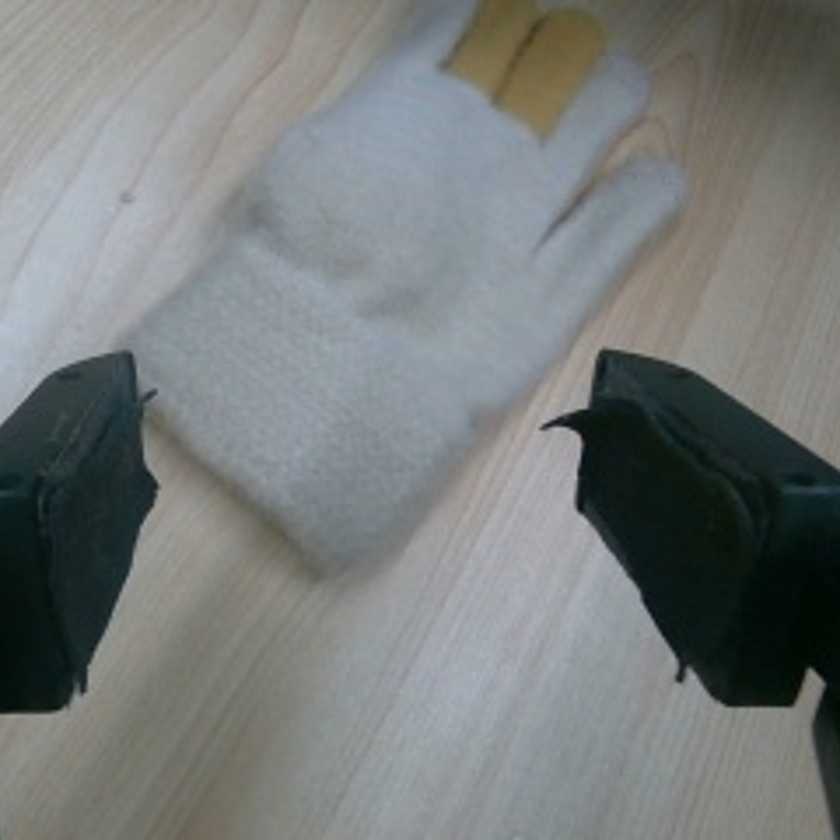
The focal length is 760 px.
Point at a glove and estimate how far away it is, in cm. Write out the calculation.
Location: (404, 278)
Endpoints: (279, 143), (545, 370)
Size in the image = √((545 − 279)² + (370 − 143)²) = 350 px
Physical size ≈ 9.1 cm
Distance from the camera = focal length × physical size ÷ size in the image = 760 × 9.1 ÷ 350 = 19.8 cm
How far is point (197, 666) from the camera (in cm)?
16.1
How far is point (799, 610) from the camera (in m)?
0.074
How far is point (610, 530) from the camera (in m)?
0.100
